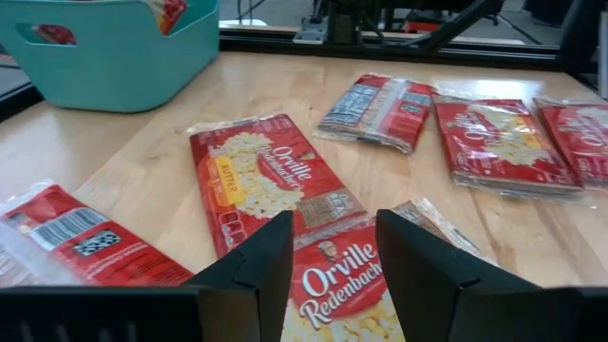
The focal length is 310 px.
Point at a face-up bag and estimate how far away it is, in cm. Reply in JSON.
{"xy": [503, 142], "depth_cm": 29.8}
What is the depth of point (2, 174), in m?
0.271
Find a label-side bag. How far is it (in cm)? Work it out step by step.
Location: (374, 108)
Edges: (336, 102), (424, 120)
Apparent size = √((424 - 336)² + (120 - 102)²) = 90 px
Real size ≈ 10.2 cm
Distance = focal length × real size / apparent size = 310 × 10.2 / 90 = 35.1 cm
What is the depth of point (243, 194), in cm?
24.4
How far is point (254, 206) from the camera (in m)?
0.235
